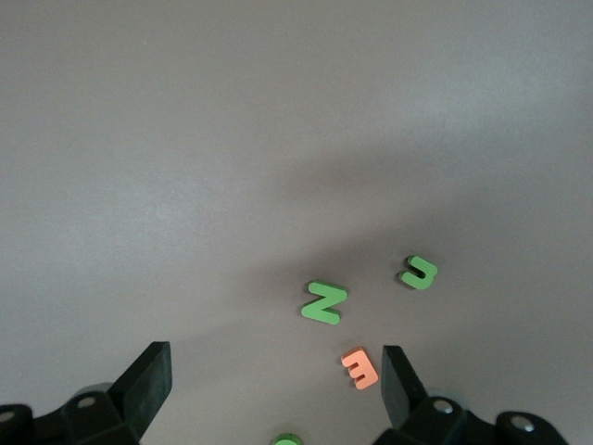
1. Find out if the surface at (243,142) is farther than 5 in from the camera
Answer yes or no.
yes
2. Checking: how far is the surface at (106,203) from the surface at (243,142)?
They're about 5 in apart.
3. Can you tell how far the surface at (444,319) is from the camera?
Estimated at 12 in.
